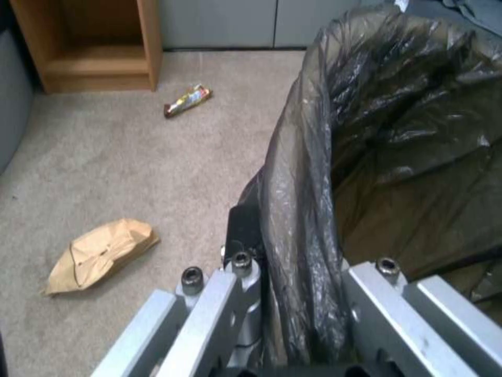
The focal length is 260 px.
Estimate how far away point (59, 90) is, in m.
0.968
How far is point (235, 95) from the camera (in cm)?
103.2
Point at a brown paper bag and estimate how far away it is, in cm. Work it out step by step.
Position in the image: (99, 253)
Endpoints: (83, 235), (108, 275)
Size in the image = √((108 - 83)² + (275 - 235)²) = 47 px
Physical size ≈ 9.7 cm
Depth = focal length · physical size / size in the image = 260 · 9.7 / 47 = 53.7 cm
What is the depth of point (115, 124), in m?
0.879
